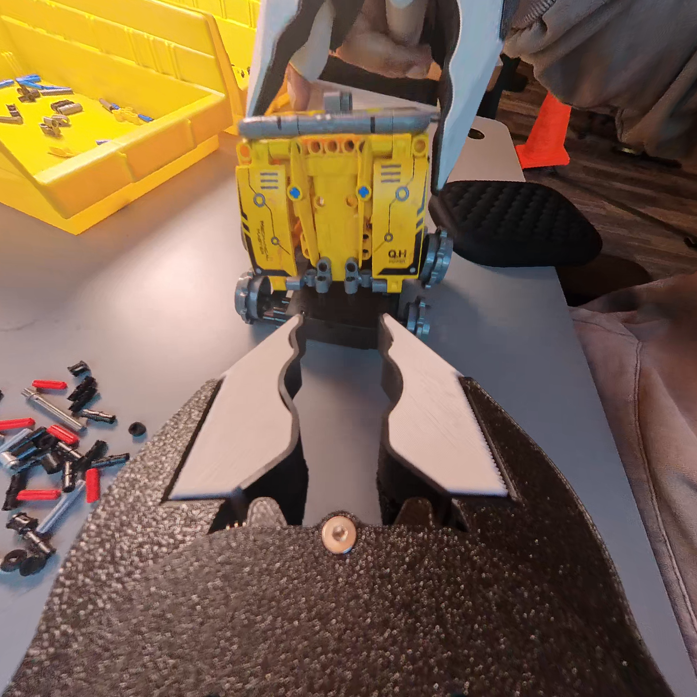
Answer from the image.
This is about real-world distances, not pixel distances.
Based on this photo, what's the distance between the spot at pixel x=170, y=124 and the spot at pixel x=35, y=385?
distance from the spot at pixel x=170, y=124 to the spot at pixel x=35, y=385 is roughly 23.0 centimeters

Based on this photo, what's the distance between the spot at pixel x=629, y=597 and the spot at pixel x=316, y=520?
distance from the spot at pixel x=629, y=597 to the spot at pixel x=316, y=520 is roughly 17.1 centimeters

Based on this photo, what's the distance between the spot at pixel x=363, y=600 and the spot at pixel x=593, y=136?
distance from the spot at pixel x=363, y=600 to the spot at pixel x=593, y=136 is roughly 378.0 centimeters

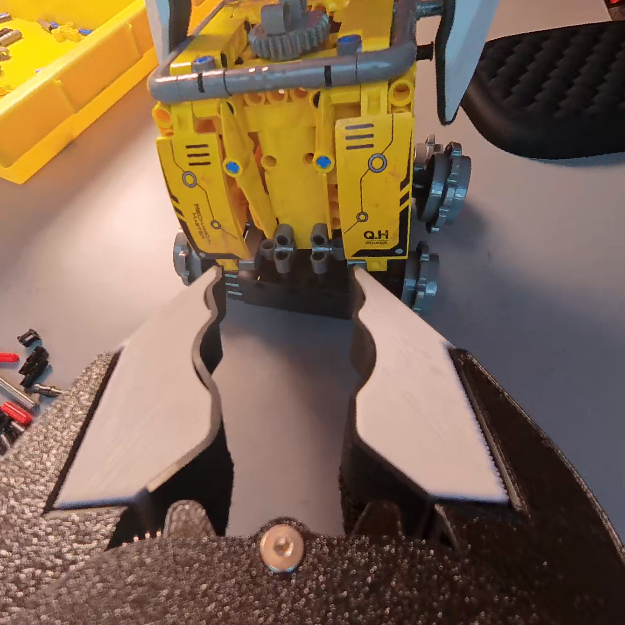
Based on this photo, what's the distance between the spot at pixel x=426, y=496 and the spot at pixel x=256, y=308?
distance from the spot at pixel x=426, y=496 to the spot at pixel x=256, y=308 is roughly 15.4 centimeters

Based on this photo, what's the distance between the spot at pixel x=158, y=221 and the spot at pixel x=402, y=354?
distance from the spot at pixel x=158, y=221 to the spot at pixel x=402, y=354 is roughly 20.0 centimeters

Based on this photo, what's the distance between the spot at pixel x=17, y=603 and the spot at pixel x=274, y=415?
distance from the spot at pixel x=17, y=603 to the spot at pixel x=274, y=415 is roughly 13.0 centimeters

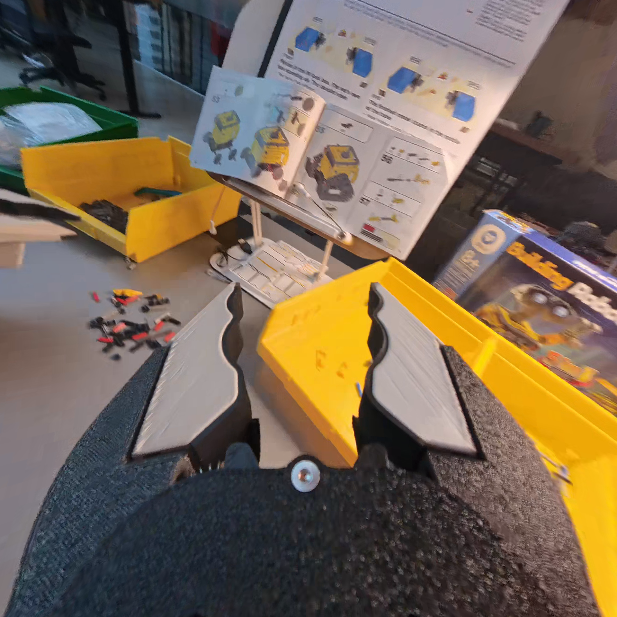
Based on this photo, what's the distance between the spot at pixel x=591, y=80 and the spot at pixel x=359, y=616?
distance from the spot at pixel x=591, y=80 to the spot at pixel x=359, y=616 is roughly 241.0 centimeters

Based on this photo, what's the distance between the spot at pixel x=197, y=546 and the spot at pixel x=27, y=422?
distance from the spot at pixel x=197, y=546 to the spot at pixel x=27, y=422 is roughly 33.2 centimeters

Based on this photo, what's the distance between the spot at pixel x=364, y=349 and the spot at pixel x=369, y=53?
distance from the spot at pixel x=364, y=349 to the spot at pixel x=369, y=53 is roughly 39.3 centimeters

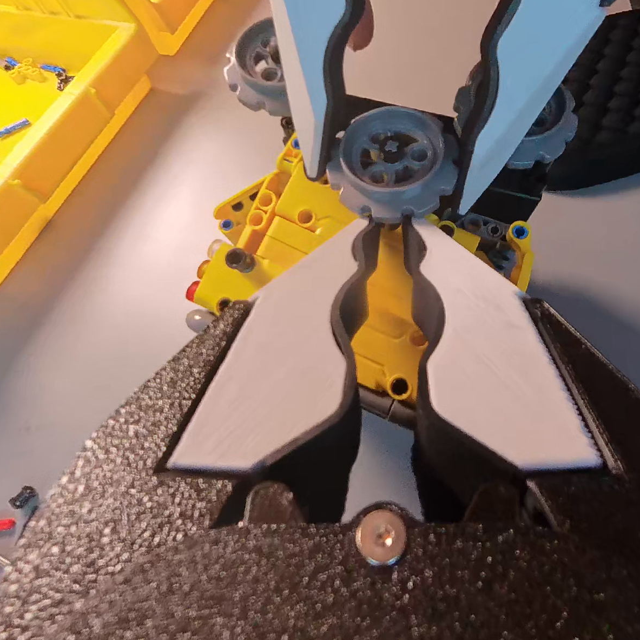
Based on this photo, what's the distance between the spot at pixel x=352, y=15 and the spot at pixel x=613, y=362?
distance from the spot at pixel x=352, y=15 to the spot at pixel x=613, y=362 is roughly 20.3 centimeters

Based on this photo, what's the distance between the spot at pixel x=551, y=248 and the spot at pixel x=9, y=364?
distance from the spot at pixel x=551, y=248 to the spot at pixel x=9, y=364 is roughly 31.9 centimeters

Based on this photo, what's the distance between the spot at pixel x=376, y=209 and the spot at pixel x=26, y=349?
distance from the spot at pixel x=376, y=209 to the spot at pixel x=26, y=349 is roughly 25.3 centimeters

